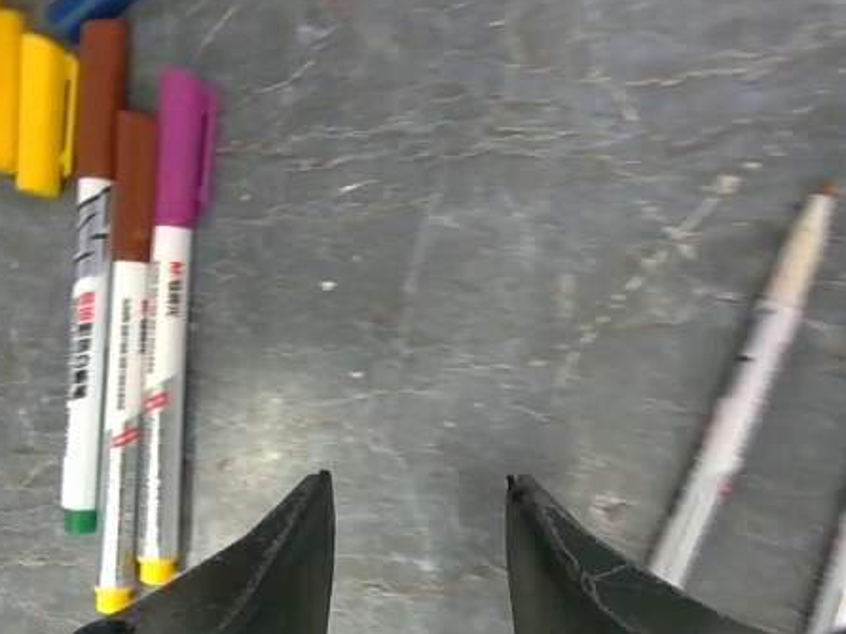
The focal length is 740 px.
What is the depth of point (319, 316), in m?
0.207
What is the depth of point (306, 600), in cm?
10.7
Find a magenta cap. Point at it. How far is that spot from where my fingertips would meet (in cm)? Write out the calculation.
Where the fingertips would meet: pixel (419, 500), depth ≈ 14.9 cm
Magenta cap: pixel (186, 99), depth ≈ 19.6 cm
Ahead = object depth - fingertip depth = 19.6 - 14.9 = 4.7 cm
Right of the fingertips ≈ -6.2 cm
Down from the fingertips ≈ -10.1 cm
Straight-line distance = √(ahead² + right² + down²) = √(4.7² + (-6.2)² + (-10.1)²) = 12.7 cm
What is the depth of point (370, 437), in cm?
20.8
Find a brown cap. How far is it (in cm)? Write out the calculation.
Pixel: (107, 35)
Edge pixels: (98, 177), (105, 20)
Size in pixels = √((105 - 98)² + (177 - 20)²) = 157 px
Real size ≈ 4.1 cm
Depth = focal length × real size / size in pixels = 740 × 4.1 / 157 = 19.3 cm
